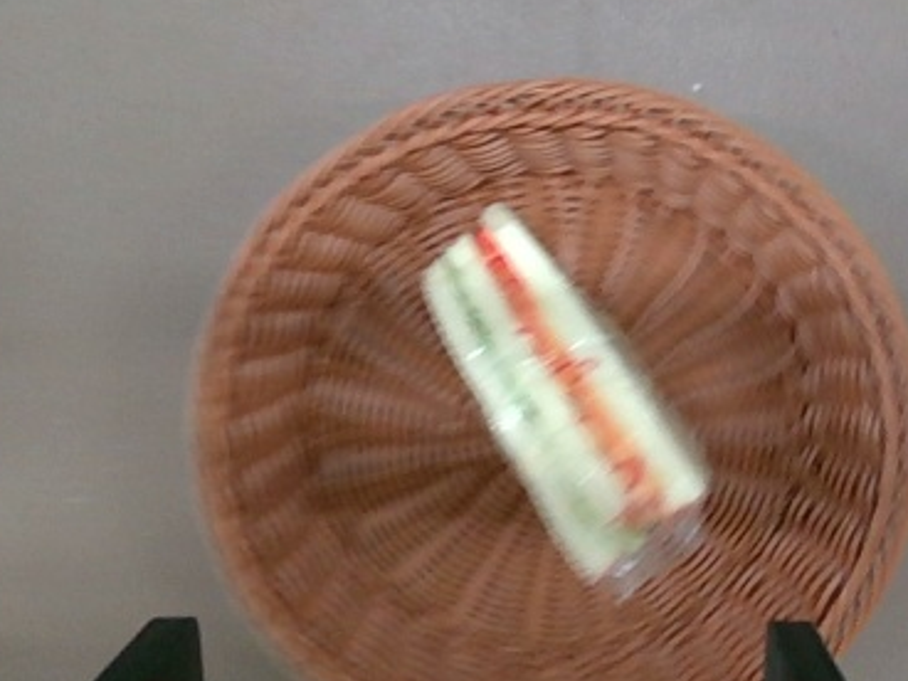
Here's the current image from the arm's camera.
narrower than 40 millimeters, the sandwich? no
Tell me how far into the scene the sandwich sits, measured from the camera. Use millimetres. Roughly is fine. 331 millimeters
